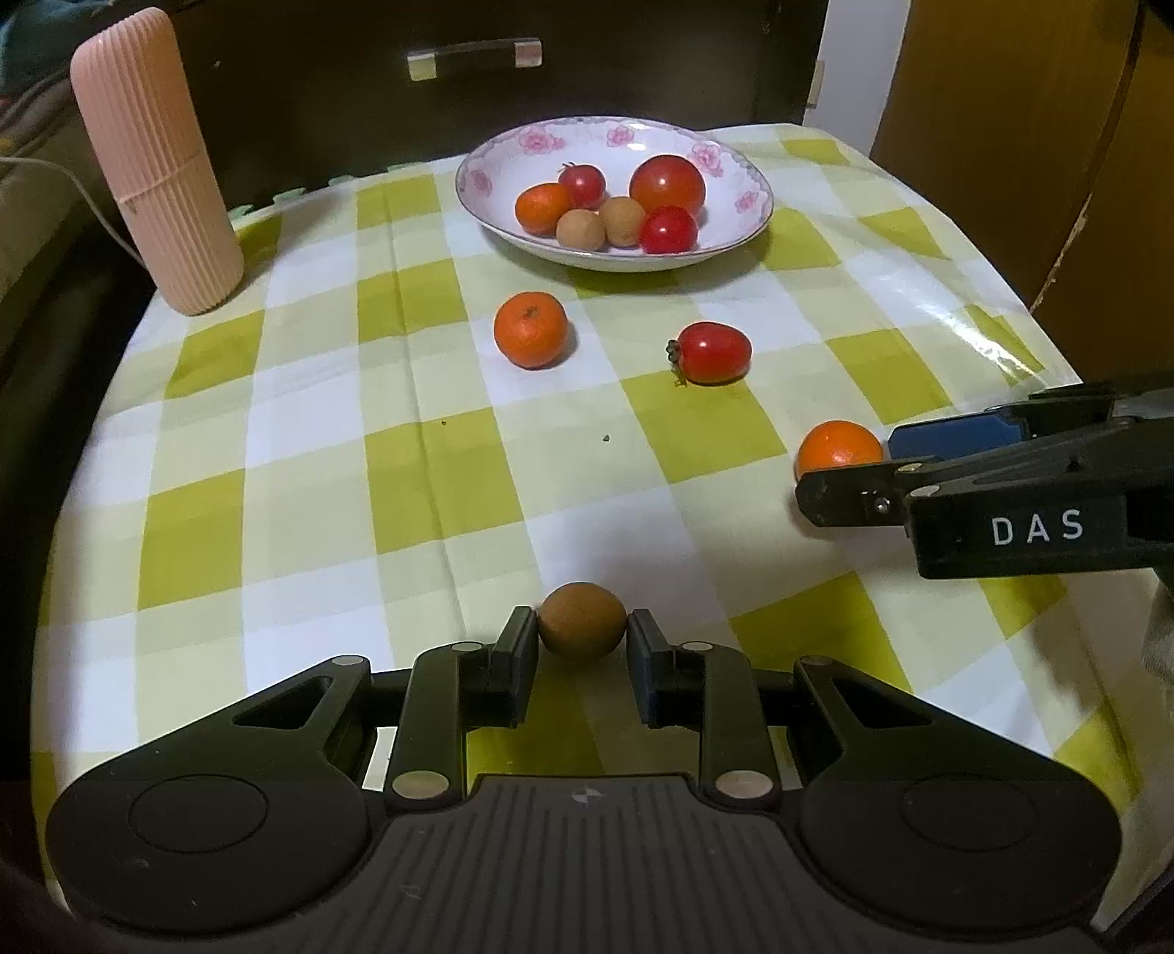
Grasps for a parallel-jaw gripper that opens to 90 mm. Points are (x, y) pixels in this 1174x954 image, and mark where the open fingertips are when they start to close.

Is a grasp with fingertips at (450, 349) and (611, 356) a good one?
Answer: Yes

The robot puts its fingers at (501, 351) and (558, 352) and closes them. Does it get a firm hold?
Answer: No

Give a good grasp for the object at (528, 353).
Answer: [[471, 347], [589, 343]]

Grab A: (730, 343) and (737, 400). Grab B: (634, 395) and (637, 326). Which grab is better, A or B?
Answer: A

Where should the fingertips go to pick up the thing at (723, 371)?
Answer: [[672, 334], [722, 406]]

